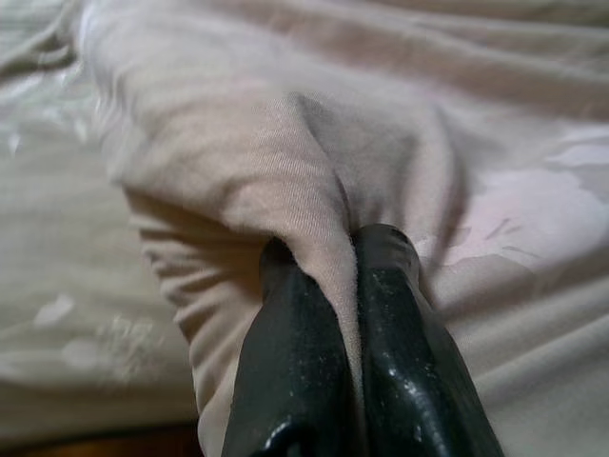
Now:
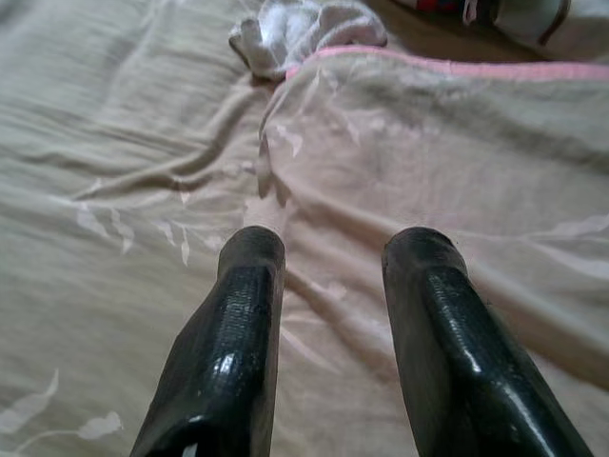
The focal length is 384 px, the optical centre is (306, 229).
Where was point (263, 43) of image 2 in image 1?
out of view
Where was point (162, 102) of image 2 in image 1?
out of view
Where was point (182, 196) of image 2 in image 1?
[57, 75]
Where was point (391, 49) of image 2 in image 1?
out of view
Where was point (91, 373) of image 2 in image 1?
[28, 271]
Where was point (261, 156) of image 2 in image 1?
out of view
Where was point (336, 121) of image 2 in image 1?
out of view
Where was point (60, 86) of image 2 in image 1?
out of view
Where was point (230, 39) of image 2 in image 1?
out of view
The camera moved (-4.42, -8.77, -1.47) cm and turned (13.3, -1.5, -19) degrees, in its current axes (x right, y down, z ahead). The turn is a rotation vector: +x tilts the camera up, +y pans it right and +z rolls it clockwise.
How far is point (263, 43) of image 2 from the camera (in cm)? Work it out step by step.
Same point in image 1: out of view, so can't triangulate
Depth by eye ≈ 47.4 cm
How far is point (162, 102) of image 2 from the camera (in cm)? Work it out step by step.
Same point in image 1: out of view, so can't triangulate
Depth by eye ≈ 44.1 cm
